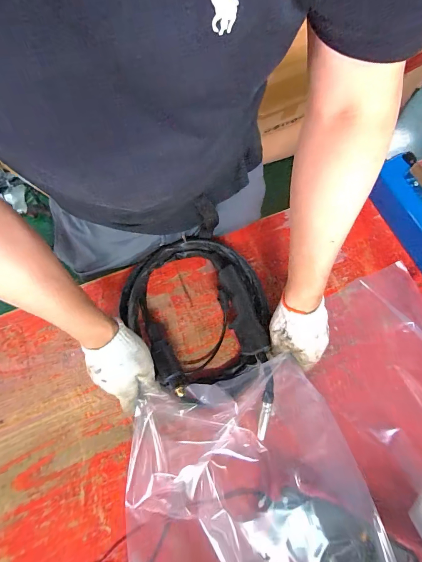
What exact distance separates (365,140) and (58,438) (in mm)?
591

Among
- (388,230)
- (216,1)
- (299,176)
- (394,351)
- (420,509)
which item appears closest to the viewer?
(216,1)

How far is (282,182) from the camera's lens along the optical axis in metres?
0.599

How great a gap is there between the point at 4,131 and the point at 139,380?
1.123 feet

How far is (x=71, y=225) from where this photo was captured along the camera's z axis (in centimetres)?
52.6

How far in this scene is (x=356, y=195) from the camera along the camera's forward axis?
0.341 m

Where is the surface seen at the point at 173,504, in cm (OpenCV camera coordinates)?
(-5.3, 31.8, 43.7)

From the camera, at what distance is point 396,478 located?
0.426 m

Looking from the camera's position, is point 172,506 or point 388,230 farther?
point 388,230

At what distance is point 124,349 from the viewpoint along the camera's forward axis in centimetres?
42.0

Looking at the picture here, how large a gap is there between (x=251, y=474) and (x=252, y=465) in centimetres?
1.1

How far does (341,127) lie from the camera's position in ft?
1.020

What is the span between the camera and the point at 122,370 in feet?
1.383

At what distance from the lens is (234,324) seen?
0.511 metres

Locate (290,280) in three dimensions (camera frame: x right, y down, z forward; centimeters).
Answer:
(10.6, 0.0, 41.1)

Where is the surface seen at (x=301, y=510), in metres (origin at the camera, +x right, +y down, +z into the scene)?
(0.117, 0.296, 0.397)

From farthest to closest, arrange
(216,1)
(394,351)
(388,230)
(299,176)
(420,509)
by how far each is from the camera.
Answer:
(388,230) → (394,351) → (420,509) → (299,176) → (216,1)

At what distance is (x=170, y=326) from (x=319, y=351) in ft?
0.829

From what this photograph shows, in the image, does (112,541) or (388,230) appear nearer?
(112,541)

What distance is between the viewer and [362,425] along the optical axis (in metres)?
0.470

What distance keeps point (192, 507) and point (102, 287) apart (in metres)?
0.381

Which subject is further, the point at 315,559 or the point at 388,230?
the point at 388,230

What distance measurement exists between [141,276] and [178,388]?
0.647ft
